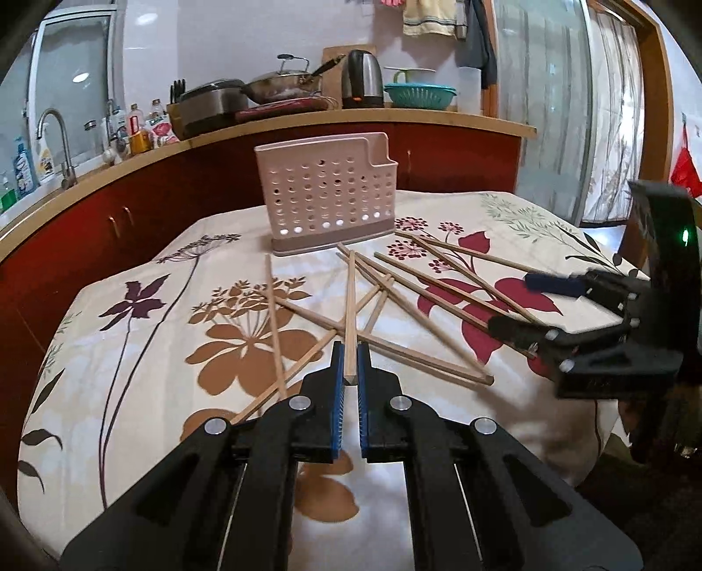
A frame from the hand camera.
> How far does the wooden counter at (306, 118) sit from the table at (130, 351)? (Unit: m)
About 0.713 m.
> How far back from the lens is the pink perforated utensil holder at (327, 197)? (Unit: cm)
About 33.1 cm.
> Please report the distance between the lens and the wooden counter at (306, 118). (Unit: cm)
About 66.2 cm.
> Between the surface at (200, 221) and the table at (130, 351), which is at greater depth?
The surface at (200, 221).
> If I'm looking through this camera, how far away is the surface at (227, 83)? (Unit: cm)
About 79.1 cm.
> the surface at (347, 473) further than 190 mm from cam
Nope.
